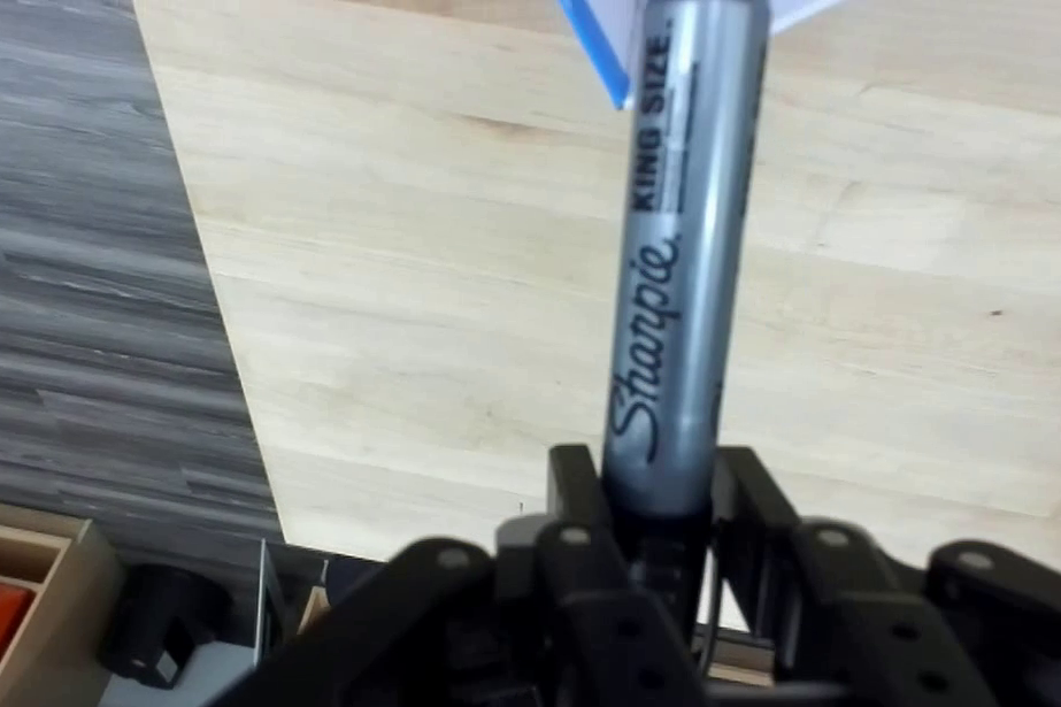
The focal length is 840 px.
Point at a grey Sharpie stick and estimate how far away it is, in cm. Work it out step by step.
Position in the image: (683, 253)
Edge pixels: (622, 256), (738, 266)
Apparent size = sqrt((738 - 622)^2 + (266 - 256)^2) = 116 px
True size: about 1.9 cm
Depth = focal length * true size / apparent size = 840 * 1.9 / 116 = 13.8 cm
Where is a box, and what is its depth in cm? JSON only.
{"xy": [599, 51], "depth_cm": 19.9}
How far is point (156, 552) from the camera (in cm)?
312.1
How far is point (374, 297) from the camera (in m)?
0.468
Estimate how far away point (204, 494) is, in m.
2.693
